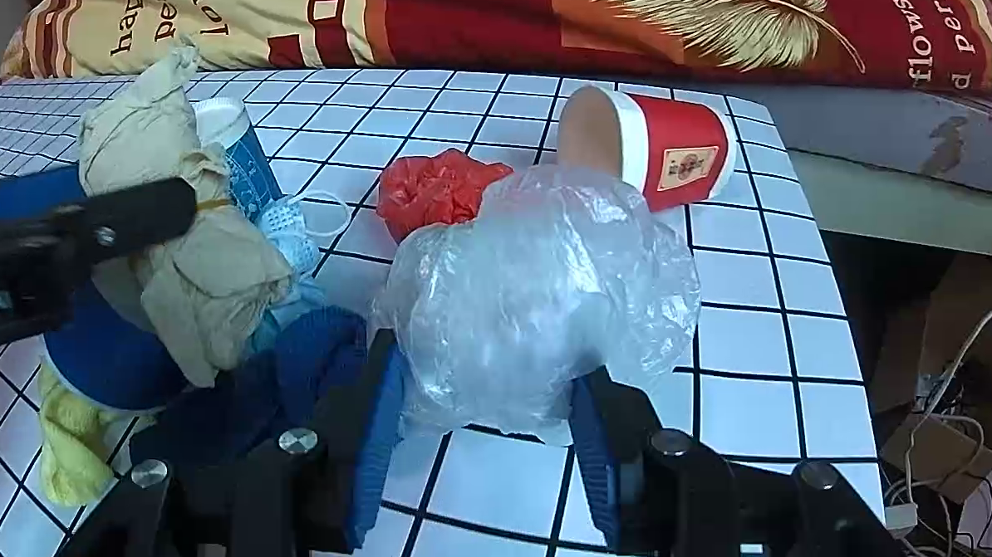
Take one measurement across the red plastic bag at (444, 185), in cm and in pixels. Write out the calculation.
Physical size ≈ 6.7 cm
Opposite edges: (376, 206), (509, 167)
Apparent size = √((509 - 376)² + (206 - 167)²) = 139 px
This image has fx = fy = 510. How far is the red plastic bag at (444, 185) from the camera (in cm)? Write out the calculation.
Depth = focal length · physical size / apparent size = 510 · 6.7 / 139 = 24.6 cm
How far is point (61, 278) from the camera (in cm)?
8.4
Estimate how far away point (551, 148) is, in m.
0.324
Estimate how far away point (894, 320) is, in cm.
63.3
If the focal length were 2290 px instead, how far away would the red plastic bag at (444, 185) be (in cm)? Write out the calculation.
Depth = focal length · physical size / apparent size = 2290 · 6.7 / 139 = 110.4 cm
